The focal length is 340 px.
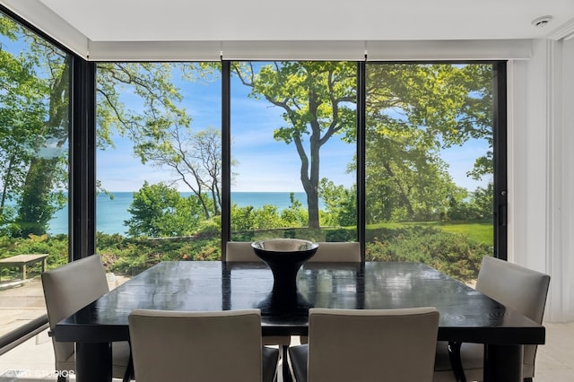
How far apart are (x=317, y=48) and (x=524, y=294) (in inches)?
95.6

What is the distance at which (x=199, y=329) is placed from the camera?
0.96 meters

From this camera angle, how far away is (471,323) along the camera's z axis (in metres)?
1.15

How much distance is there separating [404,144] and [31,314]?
136 inches

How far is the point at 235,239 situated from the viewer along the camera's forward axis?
3248 mm

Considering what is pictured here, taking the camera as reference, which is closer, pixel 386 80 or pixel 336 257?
pixel 336 257

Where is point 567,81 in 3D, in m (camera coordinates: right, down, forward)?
(2.41, -0.95, 2.93)

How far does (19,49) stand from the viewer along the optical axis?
2.50 metres

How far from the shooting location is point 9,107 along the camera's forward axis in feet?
7.86

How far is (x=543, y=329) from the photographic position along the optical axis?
1.12m

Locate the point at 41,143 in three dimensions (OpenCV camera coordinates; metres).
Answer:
(-1.97, -0.38, 2.73)

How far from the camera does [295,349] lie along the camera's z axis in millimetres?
1592

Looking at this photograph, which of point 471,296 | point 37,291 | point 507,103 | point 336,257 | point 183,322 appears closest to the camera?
point 183,322

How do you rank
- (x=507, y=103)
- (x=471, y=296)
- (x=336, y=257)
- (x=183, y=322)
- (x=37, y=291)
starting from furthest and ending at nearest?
1. (x=507, y=103)
2. (x=37, y=291)
3. (x=336, y=257)
4. (x=471, y=296)
5. (x=183, y=322)

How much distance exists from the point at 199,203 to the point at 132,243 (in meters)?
0.79

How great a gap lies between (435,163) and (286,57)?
1715 millimetres

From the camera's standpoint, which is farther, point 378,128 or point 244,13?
point 378,128

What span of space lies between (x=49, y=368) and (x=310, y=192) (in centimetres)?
235

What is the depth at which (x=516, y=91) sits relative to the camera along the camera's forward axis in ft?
10.2

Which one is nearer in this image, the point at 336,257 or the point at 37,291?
the point at 336,257

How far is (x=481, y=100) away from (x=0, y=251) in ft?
13.6

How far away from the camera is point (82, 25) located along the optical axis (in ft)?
8.69

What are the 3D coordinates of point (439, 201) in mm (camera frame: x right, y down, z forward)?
(1452, 99, 3244)
